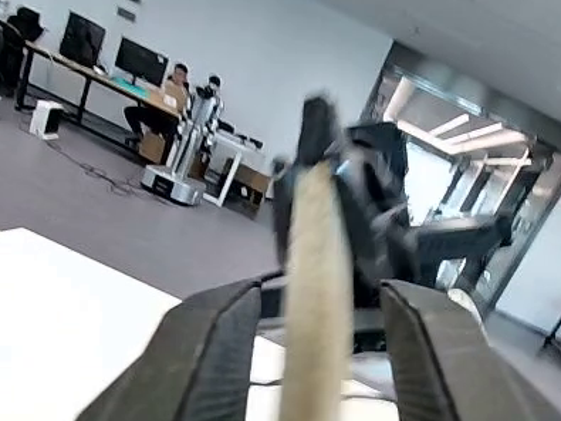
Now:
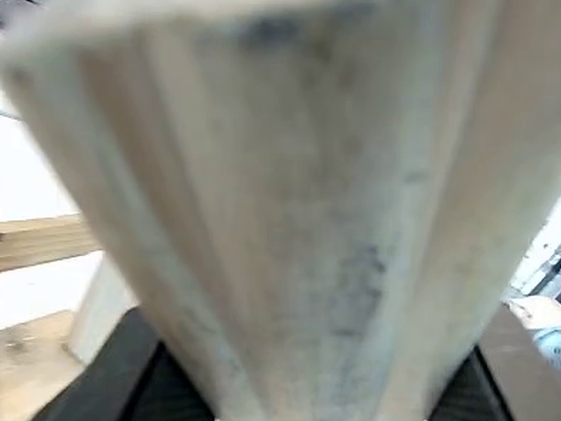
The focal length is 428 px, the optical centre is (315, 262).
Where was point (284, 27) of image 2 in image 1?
moved
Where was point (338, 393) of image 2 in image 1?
out of view
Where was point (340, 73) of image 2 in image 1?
moved
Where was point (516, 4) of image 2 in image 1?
out of view
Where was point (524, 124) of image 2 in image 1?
out of view
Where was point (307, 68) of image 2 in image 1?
out of view
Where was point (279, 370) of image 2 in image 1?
out of view
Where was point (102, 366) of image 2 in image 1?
on the gripper
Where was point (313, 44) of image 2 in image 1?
moved
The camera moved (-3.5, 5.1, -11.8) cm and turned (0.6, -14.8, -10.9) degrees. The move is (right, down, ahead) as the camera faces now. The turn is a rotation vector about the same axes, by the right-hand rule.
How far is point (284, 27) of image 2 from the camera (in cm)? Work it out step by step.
In image 1: it moved, so can't triangulate
Depth ~ 3.6 cm
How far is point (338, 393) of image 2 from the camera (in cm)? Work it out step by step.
In image 1: out of view, so can't triangulate
Depth ~ 6.5 cm
